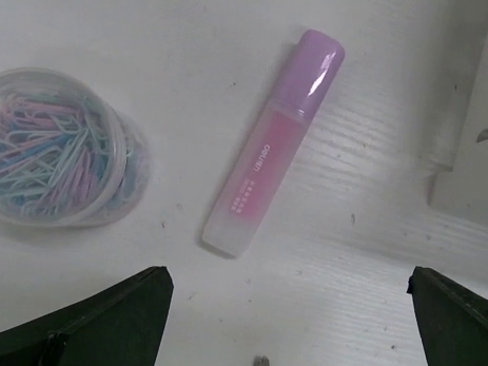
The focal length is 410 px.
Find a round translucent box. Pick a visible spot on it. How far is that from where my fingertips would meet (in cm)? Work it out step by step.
Where the fingertips would meet: pixel (290, 275), depth ≈ 14.9 cm
Round translucent box: pixel (56, 160), depth ≈ 16.2 cm
Forward = object depth - fingertip depth = 16.2 - 14.9 = 1.3 cm
Right of the fingertips ≈ -9.3 cm
Down from the fingertips ≈ -4.4 cm
Distance = √(forward² + right² + down²) = √(1.3² + (-9.3)² + (-4.4)²) = 10.4 cm
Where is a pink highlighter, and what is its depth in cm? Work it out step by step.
Pixel: (244, 203)
Edge pixels: (219, 249), (327, 37)
Size in the image = √((327 - 219)² + (249 - 37)²) = 238 px
Actual size ≈ 11.7 cm
Depth = focal length × actual size / size in the image = 410 × 11.7 / 238 = 20.2 cm
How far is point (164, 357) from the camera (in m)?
0.21
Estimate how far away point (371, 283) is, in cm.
22.2
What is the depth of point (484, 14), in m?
0.23
